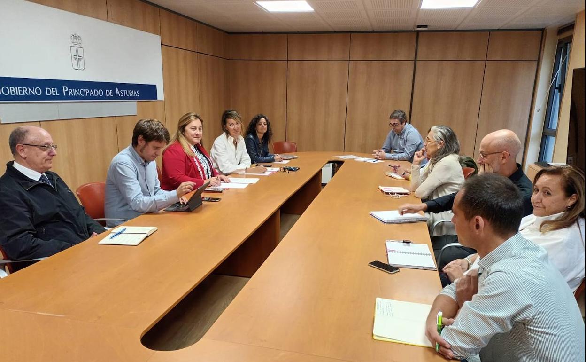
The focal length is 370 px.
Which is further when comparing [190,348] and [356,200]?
[356,200]

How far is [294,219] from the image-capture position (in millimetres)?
4926

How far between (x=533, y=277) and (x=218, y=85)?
6.18m

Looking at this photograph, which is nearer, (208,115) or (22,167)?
(22,167)

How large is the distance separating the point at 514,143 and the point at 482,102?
4.10 meters

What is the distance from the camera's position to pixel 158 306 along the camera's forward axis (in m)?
1.42

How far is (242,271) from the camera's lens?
327 centimetres

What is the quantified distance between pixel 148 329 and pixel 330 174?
584cm

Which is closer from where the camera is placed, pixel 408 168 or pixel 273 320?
pixel 273 320

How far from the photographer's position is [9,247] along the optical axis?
1.93 metres

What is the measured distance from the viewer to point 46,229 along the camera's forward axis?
2152 mm

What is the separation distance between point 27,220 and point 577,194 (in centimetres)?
276

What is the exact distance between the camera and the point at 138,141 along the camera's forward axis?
2.65m

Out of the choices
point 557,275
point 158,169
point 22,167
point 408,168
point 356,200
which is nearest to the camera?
point 557,275

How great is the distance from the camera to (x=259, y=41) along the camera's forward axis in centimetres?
681

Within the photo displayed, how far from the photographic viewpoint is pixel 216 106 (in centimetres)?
657

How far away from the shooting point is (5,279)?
1.60m

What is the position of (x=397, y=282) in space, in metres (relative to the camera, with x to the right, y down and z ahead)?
(0.48, 0.46, 1.68)

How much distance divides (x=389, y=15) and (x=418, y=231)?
3.75 metres

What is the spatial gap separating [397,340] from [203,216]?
1599 mm

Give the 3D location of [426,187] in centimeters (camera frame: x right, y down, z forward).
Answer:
(107, 5, 295)

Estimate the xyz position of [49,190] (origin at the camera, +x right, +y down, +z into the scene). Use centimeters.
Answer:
(-144, 6, 218)

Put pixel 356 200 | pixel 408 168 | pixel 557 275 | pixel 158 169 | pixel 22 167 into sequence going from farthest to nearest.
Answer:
pixel 408 168 > pixel 158 169 > pixel 356 200 > pixel 22 167 > pixel 557 275
